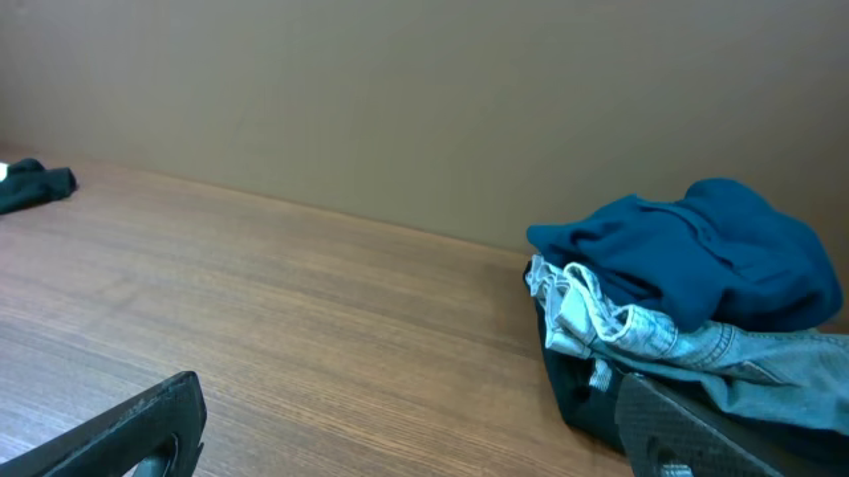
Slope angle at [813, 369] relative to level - 63 degrees
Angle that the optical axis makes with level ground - 25 degrees
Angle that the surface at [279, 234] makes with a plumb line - 90 degrees
